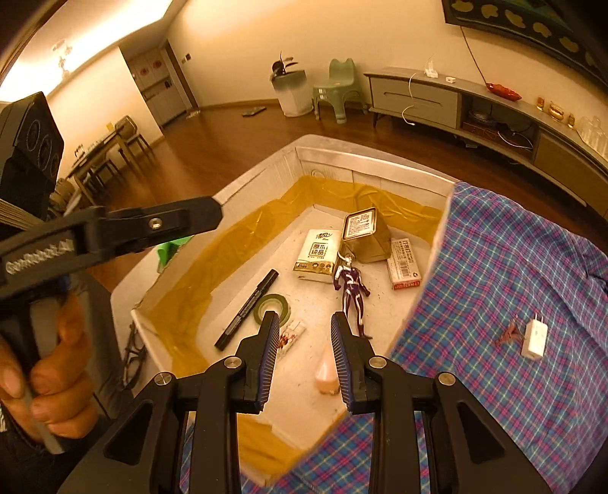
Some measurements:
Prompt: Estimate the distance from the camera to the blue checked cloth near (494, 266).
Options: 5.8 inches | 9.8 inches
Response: 9.8 inches

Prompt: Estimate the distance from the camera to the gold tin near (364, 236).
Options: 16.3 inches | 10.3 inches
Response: 10.3 inches

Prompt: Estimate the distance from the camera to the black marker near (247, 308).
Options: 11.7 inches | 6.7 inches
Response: 11.7 inches

